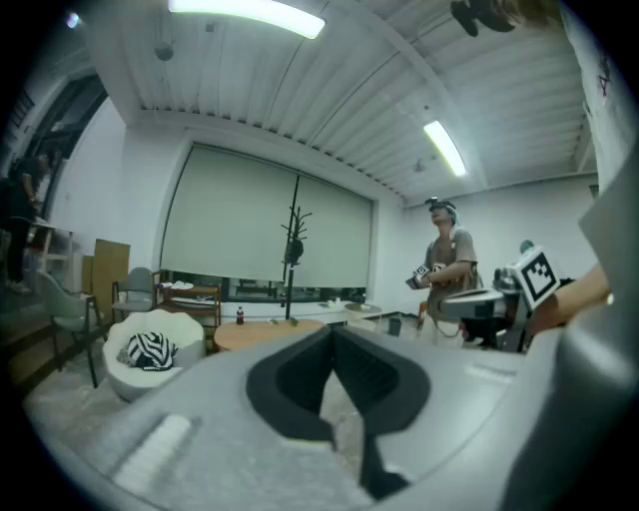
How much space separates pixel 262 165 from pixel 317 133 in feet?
3.072

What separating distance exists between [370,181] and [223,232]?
8.931ft

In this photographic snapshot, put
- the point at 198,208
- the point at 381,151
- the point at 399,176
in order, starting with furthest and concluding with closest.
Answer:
the point at 399,176, the point at 381,151, the point at 198,208

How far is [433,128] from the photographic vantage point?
41.72 inches

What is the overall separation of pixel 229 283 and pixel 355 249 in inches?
86.95

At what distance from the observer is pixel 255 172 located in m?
1.953

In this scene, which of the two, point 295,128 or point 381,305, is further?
point 381,305

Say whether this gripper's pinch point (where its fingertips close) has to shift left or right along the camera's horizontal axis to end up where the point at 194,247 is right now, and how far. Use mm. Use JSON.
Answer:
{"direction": "left", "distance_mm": 1679}

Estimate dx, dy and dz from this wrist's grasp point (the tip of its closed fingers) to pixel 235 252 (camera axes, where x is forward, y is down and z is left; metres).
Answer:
(1.713, -0.062, 1.219)

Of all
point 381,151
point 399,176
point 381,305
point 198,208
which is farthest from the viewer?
point 381,305

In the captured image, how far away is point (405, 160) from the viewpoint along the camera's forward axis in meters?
2.080

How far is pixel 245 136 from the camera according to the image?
1.579 m

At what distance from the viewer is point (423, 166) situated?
1686mm

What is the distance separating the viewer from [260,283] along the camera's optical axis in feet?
9.073

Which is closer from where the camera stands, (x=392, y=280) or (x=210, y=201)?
(x=210, y=201)

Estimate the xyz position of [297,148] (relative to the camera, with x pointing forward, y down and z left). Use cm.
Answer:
(197.8, -157.0, 44.2)

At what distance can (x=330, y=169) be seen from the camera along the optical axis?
7.528 feet

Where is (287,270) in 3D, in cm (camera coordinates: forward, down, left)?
(219.5, 27.3, 58.7)

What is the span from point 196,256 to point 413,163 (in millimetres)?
3511

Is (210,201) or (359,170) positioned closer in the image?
(210,201)

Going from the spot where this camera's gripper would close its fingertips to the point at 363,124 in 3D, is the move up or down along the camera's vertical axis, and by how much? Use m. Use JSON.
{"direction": "up", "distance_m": 1.718}

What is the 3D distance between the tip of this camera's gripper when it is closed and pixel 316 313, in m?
2.230

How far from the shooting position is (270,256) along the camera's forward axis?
206.6 centimetres

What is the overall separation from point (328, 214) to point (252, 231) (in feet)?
4.236

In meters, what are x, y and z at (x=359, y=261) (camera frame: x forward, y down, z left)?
(2.901, 0.182, -0.654)

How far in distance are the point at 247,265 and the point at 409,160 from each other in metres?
2.964

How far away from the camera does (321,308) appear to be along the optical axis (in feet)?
7.391
